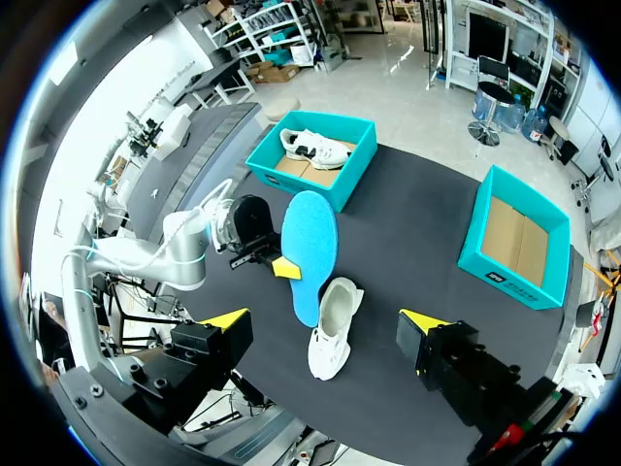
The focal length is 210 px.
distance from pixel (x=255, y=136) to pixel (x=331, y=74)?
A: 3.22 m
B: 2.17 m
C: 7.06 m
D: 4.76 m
B

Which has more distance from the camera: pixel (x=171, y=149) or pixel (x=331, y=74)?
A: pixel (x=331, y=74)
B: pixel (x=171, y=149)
A

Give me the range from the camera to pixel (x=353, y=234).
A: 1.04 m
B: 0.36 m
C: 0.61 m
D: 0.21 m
C

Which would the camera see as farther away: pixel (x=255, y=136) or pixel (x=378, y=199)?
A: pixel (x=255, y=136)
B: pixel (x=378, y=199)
A

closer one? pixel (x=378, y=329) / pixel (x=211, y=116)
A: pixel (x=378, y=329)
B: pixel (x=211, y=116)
A

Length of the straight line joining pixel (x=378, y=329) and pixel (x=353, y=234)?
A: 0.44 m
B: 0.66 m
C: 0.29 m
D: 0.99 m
C

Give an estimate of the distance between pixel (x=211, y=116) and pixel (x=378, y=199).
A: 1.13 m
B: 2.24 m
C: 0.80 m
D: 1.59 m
D

